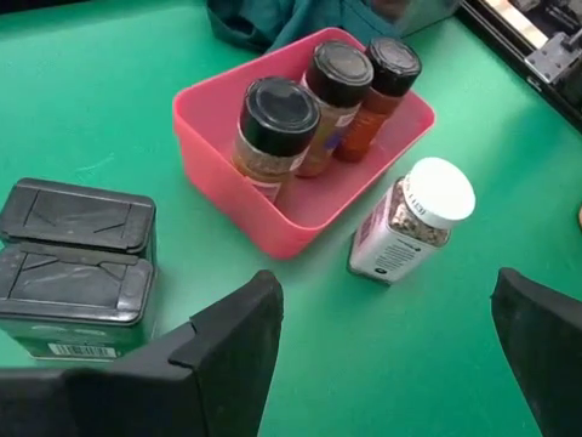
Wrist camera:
<question>In the frame, is the pink tray located at <283, 226> left or right of the gripper jaws?</question>
<answer>left</answer>
<question>Would the fingertips stop short of the white-capped jar located at <426, 204> with the gripper advancing 0.2 m? True or false?</question>
<answer>False</answer>
<question>is the white-capped jar located at <426, 204> left of my fingertips? True or false?</question>
<answer>False</answer>
